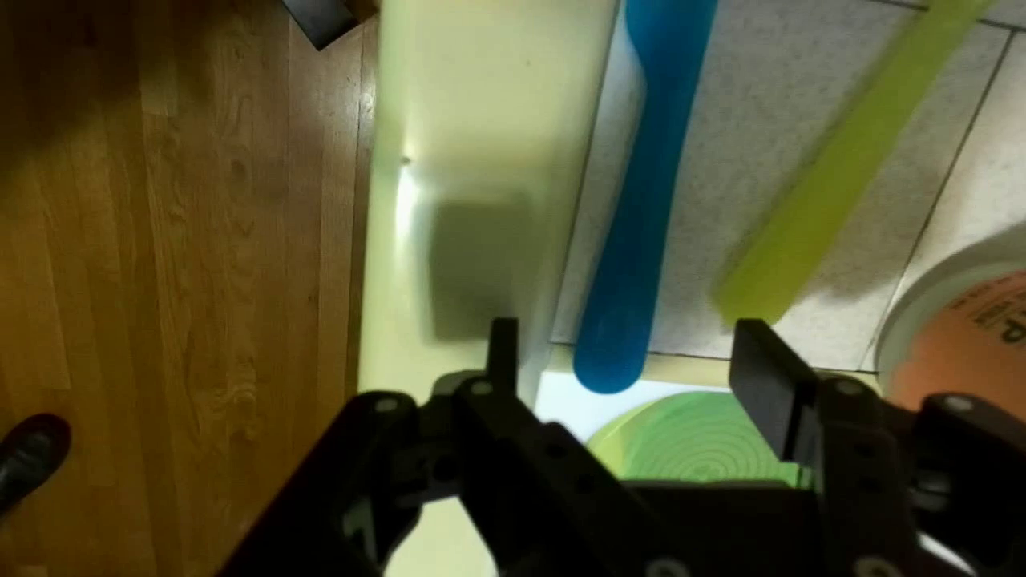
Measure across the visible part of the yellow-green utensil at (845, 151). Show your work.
Physical span: about 1.7 cm
Edge pixels: (829, 140), (875, 173)
Span in pixels = sqrt((875 - 829)^2 + (173 - 140)^2) = 57 px
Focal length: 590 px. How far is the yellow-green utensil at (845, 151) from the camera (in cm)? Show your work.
Distance from the camera = focal length * physical span / span in pixels = 590 * 1.7 / 57 = 17.6 cm
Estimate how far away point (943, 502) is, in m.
0.115
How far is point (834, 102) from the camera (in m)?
0.162
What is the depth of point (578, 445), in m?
0.097
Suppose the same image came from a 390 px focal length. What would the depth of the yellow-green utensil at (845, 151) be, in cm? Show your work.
Distance from the camera = focal length * physical span / span in pixels = 390 * 1.7 / 57 = 11.6 cm
